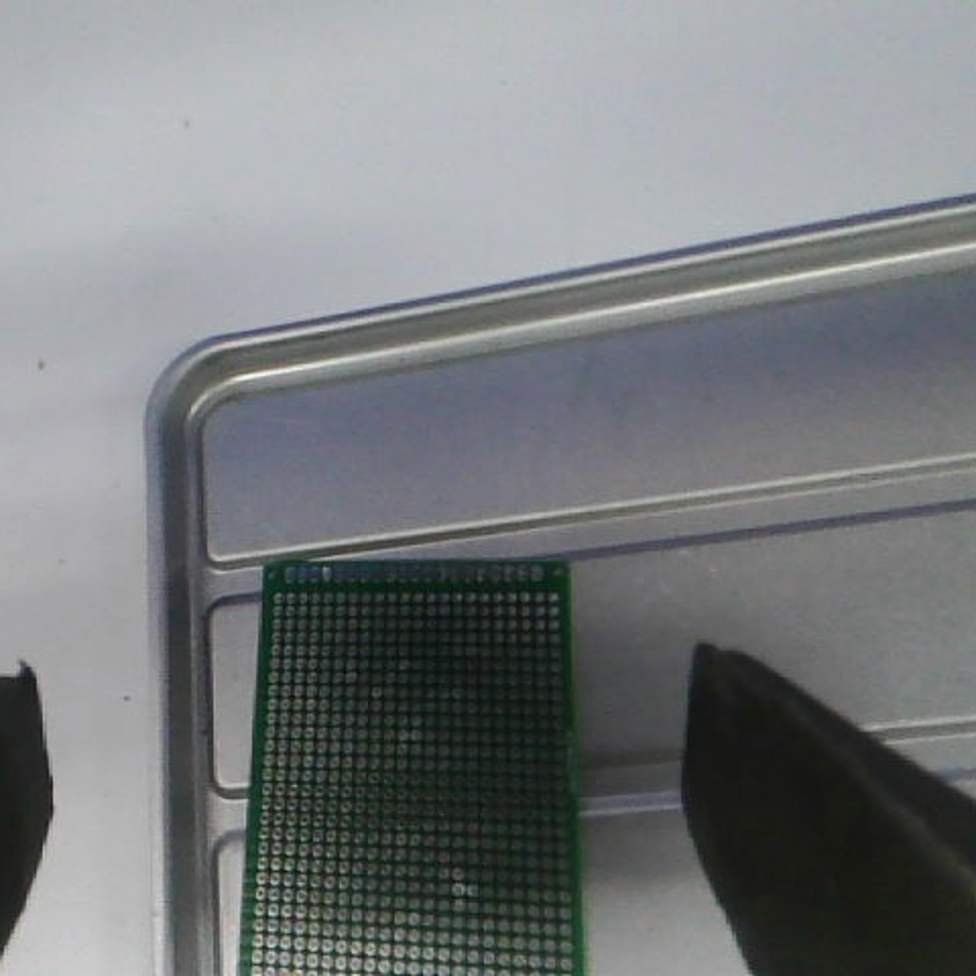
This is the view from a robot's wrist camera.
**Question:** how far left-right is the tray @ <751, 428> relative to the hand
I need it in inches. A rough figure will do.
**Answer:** right 3 in

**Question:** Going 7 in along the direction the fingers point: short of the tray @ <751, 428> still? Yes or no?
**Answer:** no

